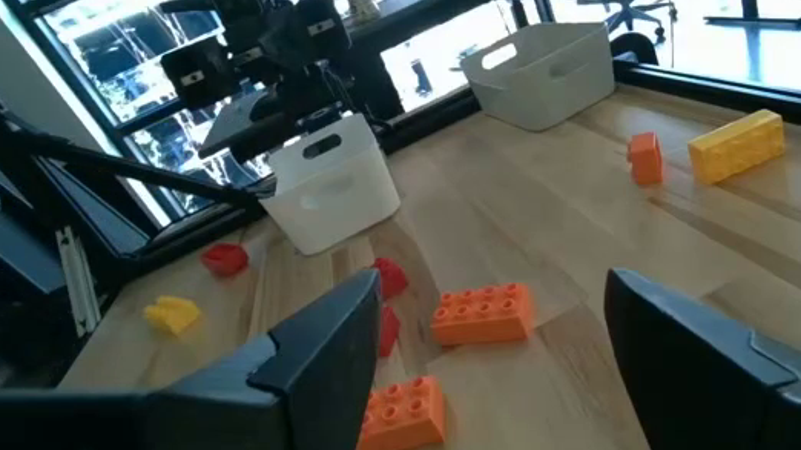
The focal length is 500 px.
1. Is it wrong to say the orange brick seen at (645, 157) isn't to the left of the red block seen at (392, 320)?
No.
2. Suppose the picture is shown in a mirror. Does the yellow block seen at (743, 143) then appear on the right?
No.
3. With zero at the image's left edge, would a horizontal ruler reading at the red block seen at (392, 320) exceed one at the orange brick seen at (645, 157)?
No.
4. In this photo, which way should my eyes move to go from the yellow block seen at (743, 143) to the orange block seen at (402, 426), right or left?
Left.
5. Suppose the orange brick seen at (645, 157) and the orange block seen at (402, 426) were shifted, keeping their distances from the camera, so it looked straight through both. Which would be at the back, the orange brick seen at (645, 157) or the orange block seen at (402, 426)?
The orange brick.
